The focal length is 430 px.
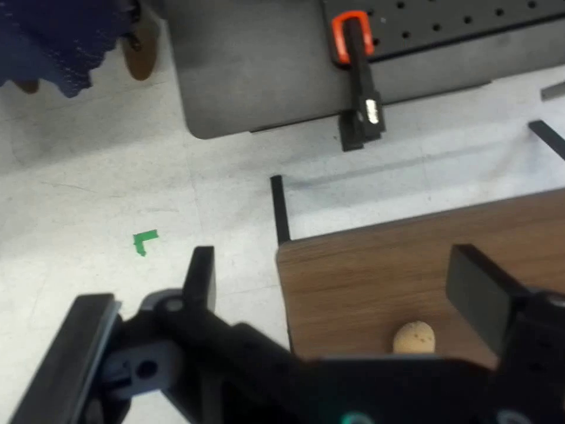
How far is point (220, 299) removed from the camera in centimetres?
122.9

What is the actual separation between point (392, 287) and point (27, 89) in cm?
117.3

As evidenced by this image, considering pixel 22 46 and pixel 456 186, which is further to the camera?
pixel 456 186

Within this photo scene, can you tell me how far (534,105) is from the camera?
112.1cm

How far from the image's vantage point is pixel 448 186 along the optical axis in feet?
3.824

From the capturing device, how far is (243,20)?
433 mm

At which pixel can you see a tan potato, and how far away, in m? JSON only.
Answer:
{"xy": [415, 339], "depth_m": 0.452}

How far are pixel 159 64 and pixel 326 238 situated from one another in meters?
0.907

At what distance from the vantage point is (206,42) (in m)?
0.437

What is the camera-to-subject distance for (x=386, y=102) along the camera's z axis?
1.450 ft

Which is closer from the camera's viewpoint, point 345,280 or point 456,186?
point 345,280

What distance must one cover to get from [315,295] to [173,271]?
829mm

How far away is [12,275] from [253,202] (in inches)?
29.40

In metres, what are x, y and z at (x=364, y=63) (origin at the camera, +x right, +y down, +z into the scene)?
(0.075, -0.136, 0.401)

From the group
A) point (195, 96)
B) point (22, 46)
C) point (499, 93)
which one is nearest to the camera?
point (195, 96)

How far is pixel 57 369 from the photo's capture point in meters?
0.086

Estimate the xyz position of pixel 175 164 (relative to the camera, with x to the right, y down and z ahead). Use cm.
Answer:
(-30.0, -13.3, 119.8)

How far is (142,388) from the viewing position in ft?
0.336
